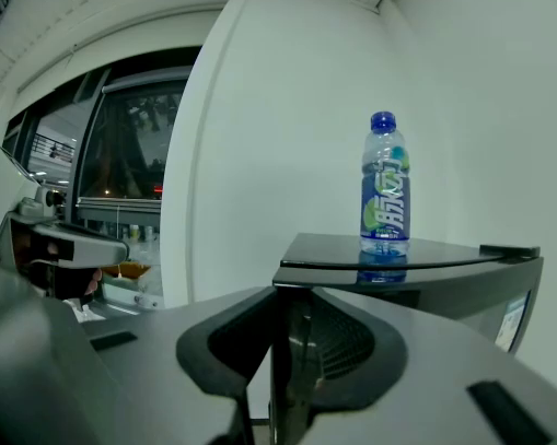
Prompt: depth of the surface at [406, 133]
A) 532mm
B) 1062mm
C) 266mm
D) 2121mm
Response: A)

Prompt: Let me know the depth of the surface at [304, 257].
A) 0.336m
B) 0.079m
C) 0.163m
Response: C)

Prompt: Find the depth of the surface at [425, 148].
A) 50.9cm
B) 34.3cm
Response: A)

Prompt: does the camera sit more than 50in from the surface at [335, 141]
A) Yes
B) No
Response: B)

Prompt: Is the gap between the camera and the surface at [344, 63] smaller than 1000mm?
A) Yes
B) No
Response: A)

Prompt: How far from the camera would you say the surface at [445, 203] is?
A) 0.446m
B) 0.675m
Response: A)

